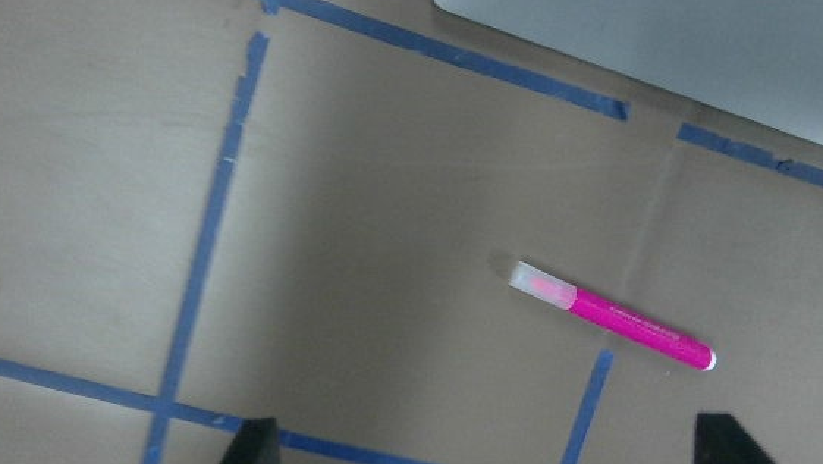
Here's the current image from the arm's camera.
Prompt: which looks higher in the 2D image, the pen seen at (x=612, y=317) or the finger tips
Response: The pen seen at (x=612, y=317).

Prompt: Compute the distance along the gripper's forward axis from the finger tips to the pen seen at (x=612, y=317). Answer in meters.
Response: 0.263 m.

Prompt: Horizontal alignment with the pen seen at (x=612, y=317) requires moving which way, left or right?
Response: Right.

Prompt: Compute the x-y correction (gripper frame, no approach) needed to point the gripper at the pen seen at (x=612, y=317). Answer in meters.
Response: 0.103 m to the right / 0.054 m down.

